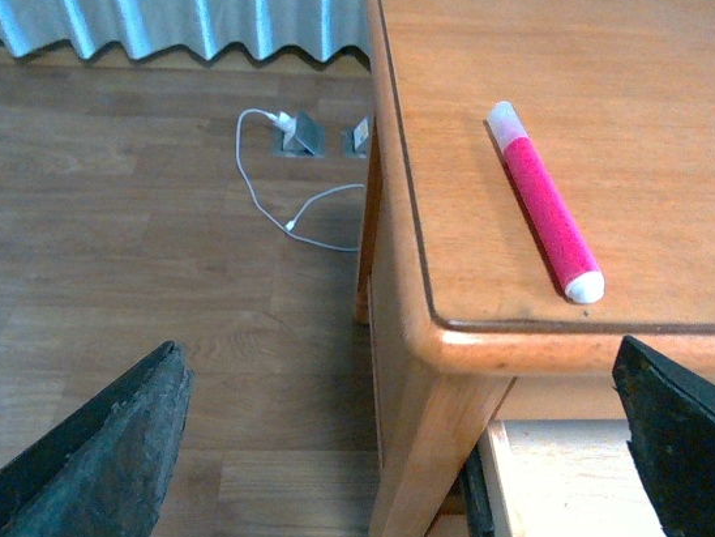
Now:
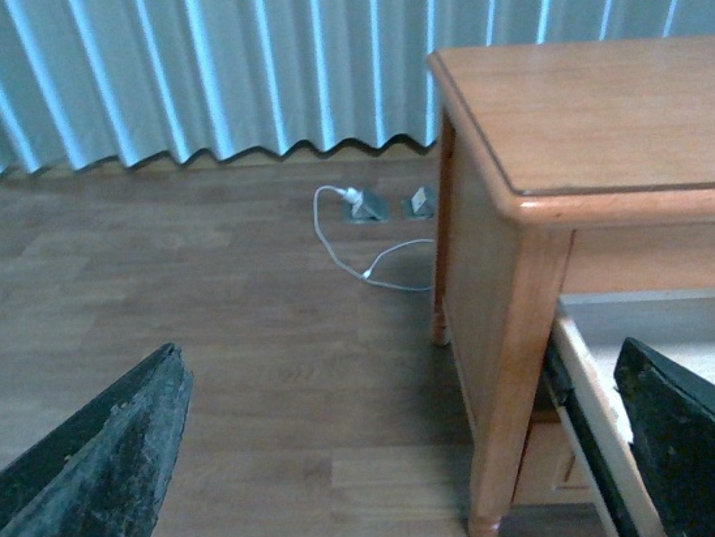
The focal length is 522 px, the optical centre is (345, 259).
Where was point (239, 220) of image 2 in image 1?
[149, 141]
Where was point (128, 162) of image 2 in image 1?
[16, 51]
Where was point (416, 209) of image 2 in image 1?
[358, 144]
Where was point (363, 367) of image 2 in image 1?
[272, 346]
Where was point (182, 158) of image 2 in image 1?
[84, 52]
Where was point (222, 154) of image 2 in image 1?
[135, 52]
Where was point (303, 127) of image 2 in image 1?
[235, 26]
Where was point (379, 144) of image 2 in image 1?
[323, 56]
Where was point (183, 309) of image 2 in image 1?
[68, 255]
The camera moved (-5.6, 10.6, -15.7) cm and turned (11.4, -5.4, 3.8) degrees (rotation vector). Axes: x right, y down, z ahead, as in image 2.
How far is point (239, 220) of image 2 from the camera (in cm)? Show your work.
In image 1: (149, 141)
Lens distortion: small
Corrected for the turn = (149, 141) rotated by (-11.4, 5.4, -3.8) degrees = (203, 260)
Shift in y = 260 - 220 = 40 px
Pixels from centre = 260 - 259 = 1 px
Depth = (focal length * move down - pixels from centre * move ahead) / shift = (522 * 10.6 - 1 * (-15.7)) / 40 = (5533.2 - (-15.7)) / 40 = 5548.9 / 40 = 138.7 cm
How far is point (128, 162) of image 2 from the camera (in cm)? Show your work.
In image 1: (16, 51)
Lens distortion: small
Corrected for the turn = (16, 51) rotated by (-11.4, 5.4, -3.8) degrees = (87, 189)
Shift in x = 87 - 128 = -41 px
Pixels from centre = 87 - 345 = -258 px
Depth = (focal length * move right - pixels from centre * move ahead) / shift = (522 * (-5.6) - (-258) * (-15.7)) / (-41) = (-2923.2 - 4050.6) / (-41) = -6973.8 / (-41) = 170.1 cm
